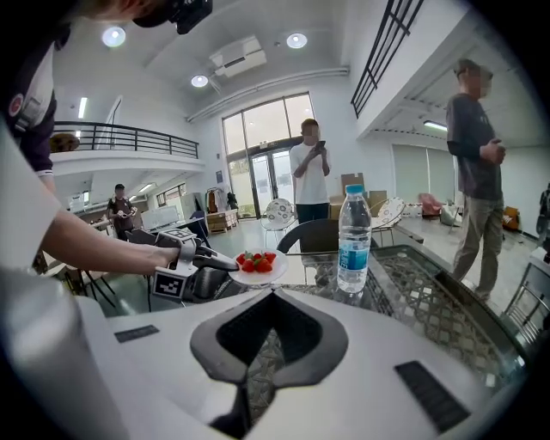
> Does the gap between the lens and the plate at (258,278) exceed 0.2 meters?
Yes
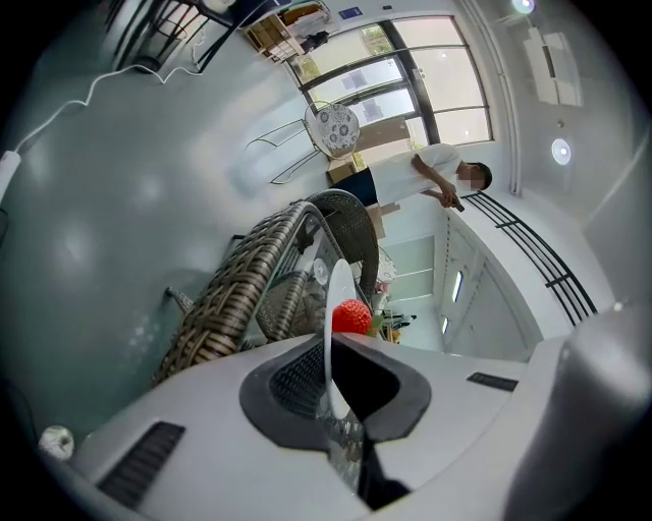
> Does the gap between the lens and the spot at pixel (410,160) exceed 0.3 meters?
Yes
